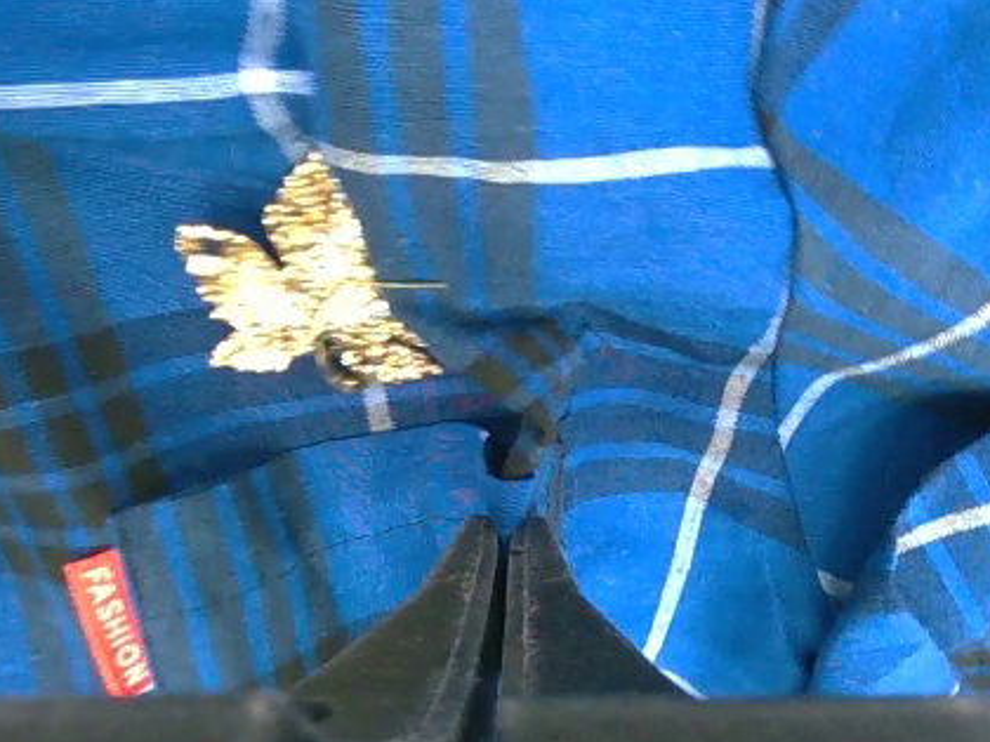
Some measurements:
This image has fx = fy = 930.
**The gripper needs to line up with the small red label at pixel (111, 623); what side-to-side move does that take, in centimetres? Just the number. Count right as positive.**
-6.2

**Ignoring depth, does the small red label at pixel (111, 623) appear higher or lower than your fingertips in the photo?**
Lower.

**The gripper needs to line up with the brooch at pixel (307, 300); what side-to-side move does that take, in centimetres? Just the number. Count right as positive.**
-2.9

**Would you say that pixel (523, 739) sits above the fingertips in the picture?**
No.

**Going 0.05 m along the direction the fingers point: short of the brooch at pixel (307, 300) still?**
No.

